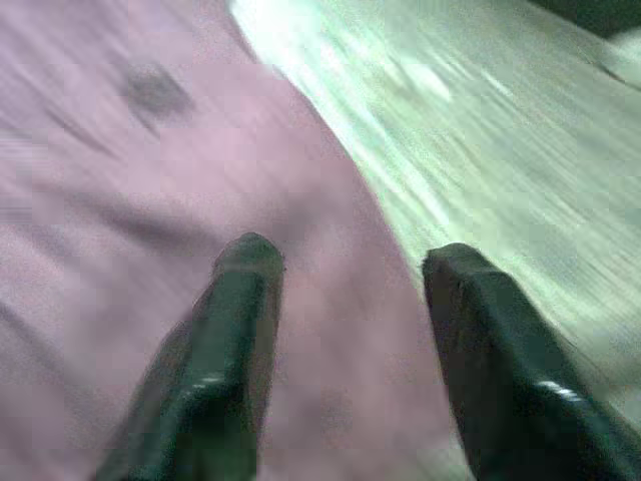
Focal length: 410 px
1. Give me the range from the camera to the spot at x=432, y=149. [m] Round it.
0.38 m
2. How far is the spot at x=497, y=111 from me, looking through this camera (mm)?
488 mm
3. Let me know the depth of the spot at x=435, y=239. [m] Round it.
0.28 m
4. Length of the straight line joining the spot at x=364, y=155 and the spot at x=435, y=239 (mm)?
101 mm
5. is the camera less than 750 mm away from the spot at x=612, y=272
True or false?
true
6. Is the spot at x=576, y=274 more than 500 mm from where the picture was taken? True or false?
false
